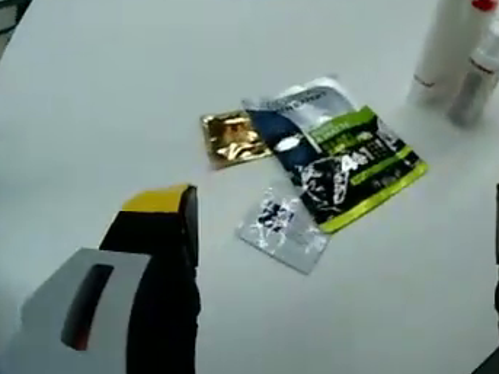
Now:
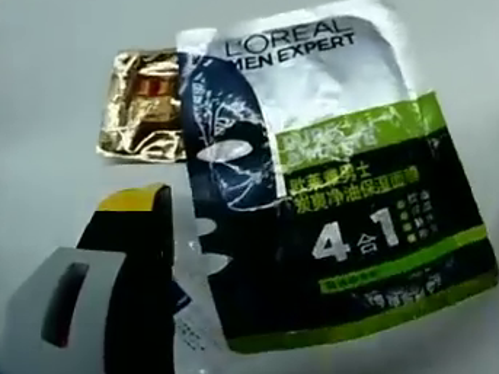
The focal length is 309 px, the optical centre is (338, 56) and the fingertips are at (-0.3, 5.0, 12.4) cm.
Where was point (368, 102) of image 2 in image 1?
[341, 113]
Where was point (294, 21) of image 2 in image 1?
[295, 91]
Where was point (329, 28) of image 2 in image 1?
[312, 91]
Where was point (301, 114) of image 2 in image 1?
[315, 123]
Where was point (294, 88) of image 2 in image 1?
[308, 115]
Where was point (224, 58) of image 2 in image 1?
[269, 110]
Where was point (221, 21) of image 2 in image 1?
[254, 94]
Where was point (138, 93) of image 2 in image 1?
[226, 132]
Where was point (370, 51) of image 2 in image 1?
[334, 97]
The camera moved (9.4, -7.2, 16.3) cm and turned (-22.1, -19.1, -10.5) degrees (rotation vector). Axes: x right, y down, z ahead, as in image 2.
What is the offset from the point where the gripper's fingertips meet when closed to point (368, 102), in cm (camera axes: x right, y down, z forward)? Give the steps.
Match in image 1: (341, 113)
Lens distortion: small
Without the rotation = (341, 113) rotated by (22.1, 19.1, 10.5) degrees = (449, 1)
Parallax in y = 1 - 102 = -101 px
Pixels from centre = 1 - 56 = -55 px
Depth = (focal length * move down - pixels from centre * move ahead) / parallax = (309 * (-7.2) - (-55) * 16.3) / (-101) = (-2224.8 - (-896.5)) / (-101) = -1328.3 / (-101) = 13.2 cm
Right of the camera = (x - centre x) * depth / focal length = (368 - 338) * 13.2 / 309 = 1.3 cm
Down from the camera = (y - centre y) * depth / focal length = (102 - 56) * 13.2 / 309 = 2.0 cm
Offset = (right, down, depth) - fingertips = (1.3, 2.0, 13.2) - (-0.3, 5.0, 12.4) = (1.6, -3.0, 0.8) cm
Would the fingertips close on that exact spot? no
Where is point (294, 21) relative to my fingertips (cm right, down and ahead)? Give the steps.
Match in image 1: (295, 91)
Lens distortion: small
Without the rotation = (295, 91) rotated by (22.1, 19.1, 10.5) degrees = (406, -30)
Parallax in x = 406 - 294 = 112 px
Pixels from centre = 406 - 338 = 68 px
Depth = (focal length * move right - pixels from centre * move ahead) / parallax = (309 * 9.4 - 68 * 16.3) / 112 = (2904.6 - 1108.4) / 112 = 1796.2 / 112 = 16.0 cm
Right of the camera = (x - centre x) * depth / focal length = (294 - 338) * 16.0 / 309 = -2.3 cm
Down from the camera = (y - centre y) * depth / focal length = (21 - 56) * 16.0 / 309 = -1.8 cm
Offset = (right, down, depth) - fingertips = (-2.3, -1.8, 16.0) - (-0.3, 5.0, 12.4) = (-2.0, -6.8, 3.6) cm
Would the fingertips close on that exact spot? no
